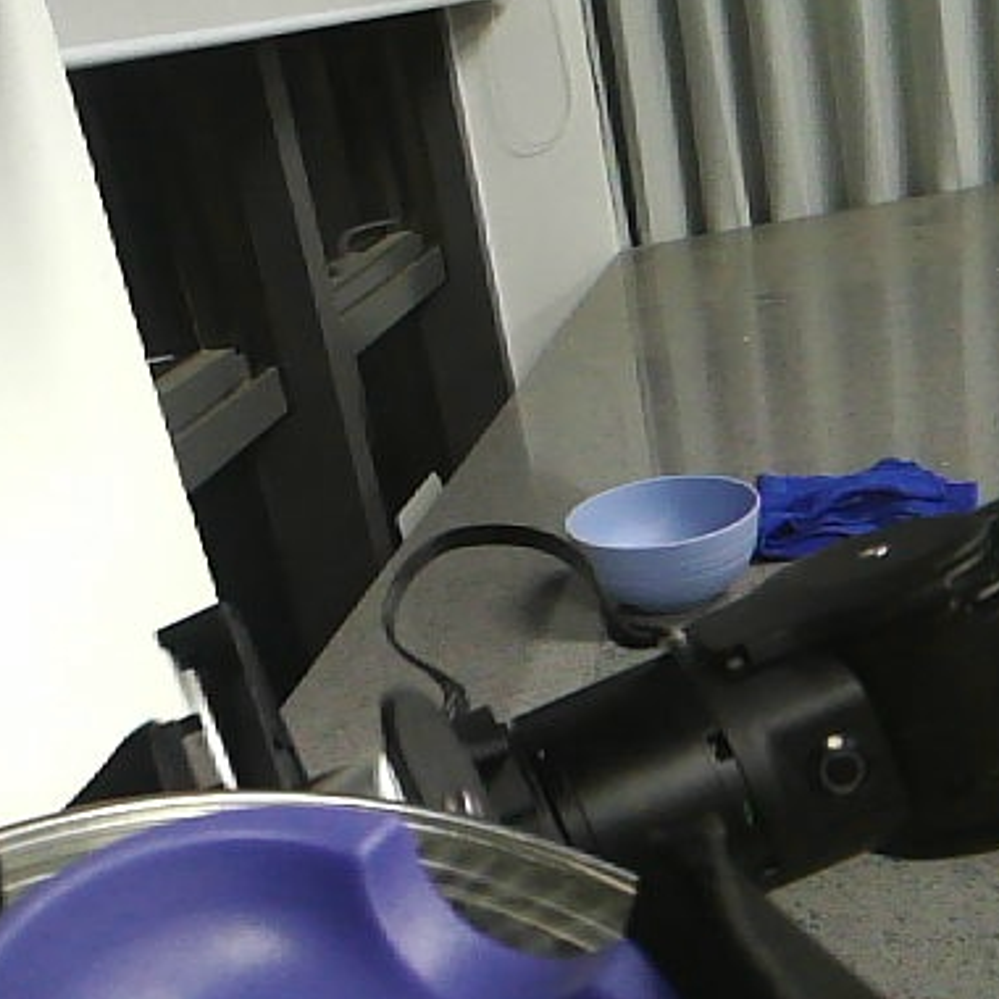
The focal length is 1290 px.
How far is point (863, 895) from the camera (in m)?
0.653
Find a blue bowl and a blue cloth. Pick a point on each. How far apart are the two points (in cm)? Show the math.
Blue bowl: pixel (666, 542), depth ≈ 102.3 cm
Blue cloth: pixel (811, 511), depth ≈ 103.8 cm
Offset in the image plane ≈ 12.1 cm
Depth offset = 103.8 - 102.3 = 1.5 cm
Distance = sqrt(offset in the image plane^2 + depth offset^2) = sqrt(12.1^2 + 1.5^2) = 12.2 cm
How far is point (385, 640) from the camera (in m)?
1.046
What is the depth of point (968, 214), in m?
2.039
